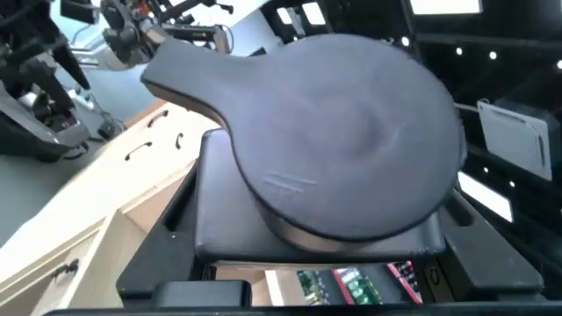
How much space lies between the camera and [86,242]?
0.582 meters

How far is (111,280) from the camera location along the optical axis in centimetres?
56.7

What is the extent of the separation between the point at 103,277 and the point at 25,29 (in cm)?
44.6

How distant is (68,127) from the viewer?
1413 mm

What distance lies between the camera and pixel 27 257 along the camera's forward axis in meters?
0.719

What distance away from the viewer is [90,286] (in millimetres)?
519

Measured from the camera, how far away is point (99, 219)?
25.25 inches

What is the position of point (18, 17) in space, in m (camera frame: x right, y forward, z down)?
(-0.330, 0.360, -0.176)

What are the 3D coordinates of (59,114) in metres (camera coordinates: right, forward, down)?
(-1.095, 1.408, -0.210)

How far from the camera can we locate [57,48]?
16.30 inches

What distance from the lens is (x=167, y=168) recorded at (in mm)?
742

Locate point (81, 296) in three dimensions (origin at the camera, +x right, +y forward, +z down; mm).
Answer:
(-346, 493, 244)

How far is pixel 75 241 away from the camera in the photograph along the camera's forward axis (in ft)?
1.886
